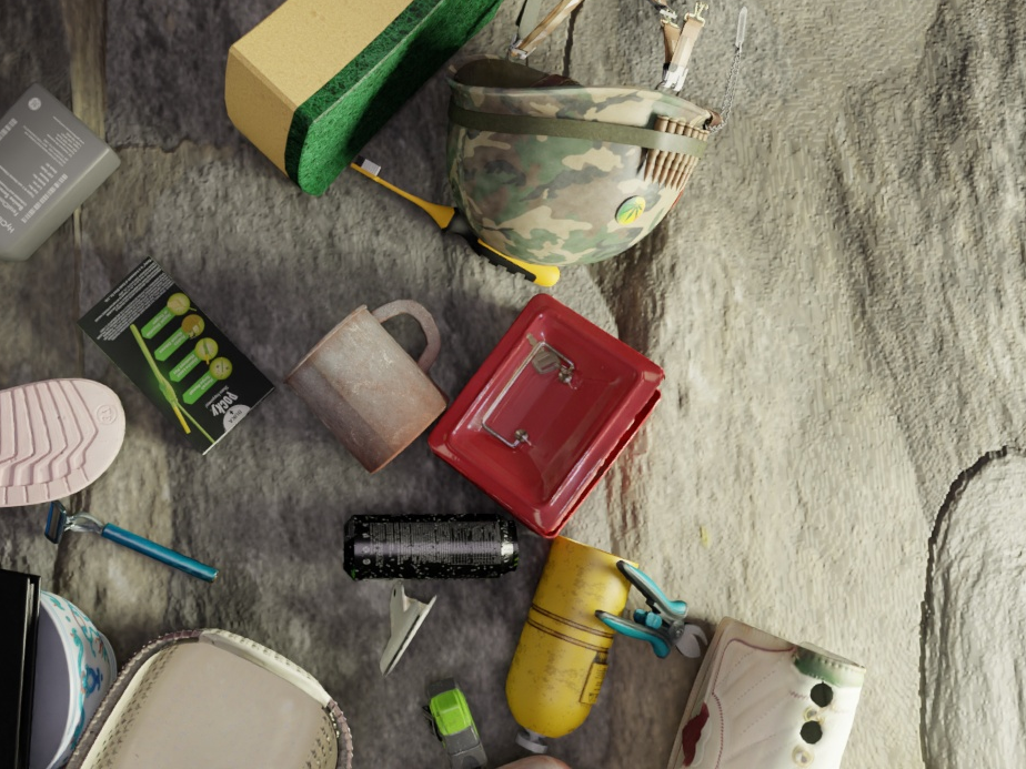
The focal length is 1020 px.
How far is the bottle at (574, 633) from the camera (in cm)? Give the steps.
Opposite edges: (597, 548), (531, 750)
Actual size ~ 16.9 cm
Apparent size = sqrt((597 - 531)**2 + (750 - 548)**2) = 213 px
Distance = focal length * actual size / apparent size = 1020 * 16.9 / 213 = 80.9 cm
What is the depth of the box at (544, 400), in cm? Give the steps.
Opposite edges: (609, 334), (487, 494)
Actual size ~ 16.1 cm
Apparent size = sqrt((609 - 487)**2 + (494 - 334)**2) = 201 px
Distance = focal length * actual size / apparent size = 1020 * 16.1 / 201 = 81.7 cm
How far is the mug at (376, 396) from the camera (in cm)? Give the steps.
Opposite edges: (325, 427), (436, 324)
Actual size ~ 12.0 cm
Apparent size = sqrt((436 - 325)**2 + (427 - 324)**2) = 151 px
Distance = focal length * actual size / apparent size = 1020 * 12.0 / 151 = 81.1 cm
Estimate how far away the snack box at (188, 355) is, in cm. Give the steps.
Opposite edges: (114, 287), (241, 422)
Actual size ~ 15.2 cm
Apparent size = sqrt((241 - 114)**2 + (422 - 287)**2) = 185 px
Distance = focal length * actual size / apparent size = 1020 * 15.2 / 185 = 83.8 cm
